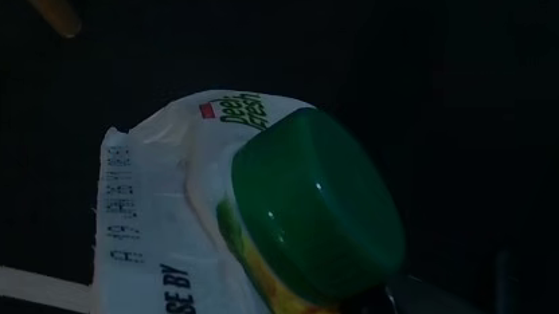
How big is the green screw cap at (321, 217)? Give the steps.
Real size ≈ 2.8 cm
Edge pixels: (268, 129), (365, 290)
Size in pixels = √((365 − 268)² + (290 − 129)²) = 188 px
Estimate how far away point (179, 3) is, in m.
0.551
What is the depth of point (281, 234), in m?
0.074
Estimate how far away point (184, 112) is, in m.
0.117
